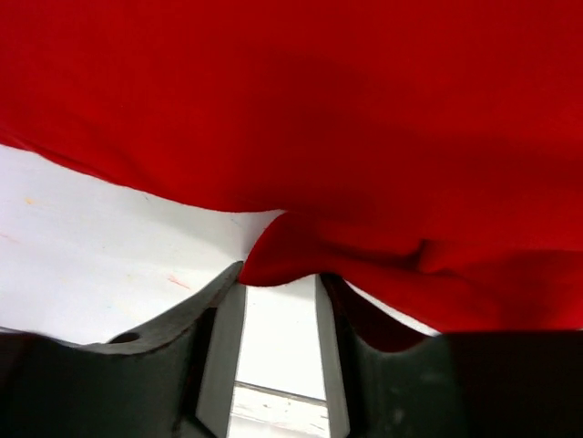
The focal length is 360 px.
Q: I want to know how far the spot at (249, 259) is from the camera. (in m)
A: 0.137
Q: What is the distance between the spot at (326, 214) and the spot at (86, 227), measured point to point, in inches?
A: 4.3
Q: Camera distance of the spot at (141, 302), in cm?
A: 20.1
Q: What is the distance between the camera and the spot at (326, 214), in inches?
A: 4.5
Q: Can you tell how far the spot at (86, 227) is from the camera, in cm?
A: 15.7
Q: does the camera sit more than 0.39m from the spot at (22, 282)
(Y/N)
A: N.
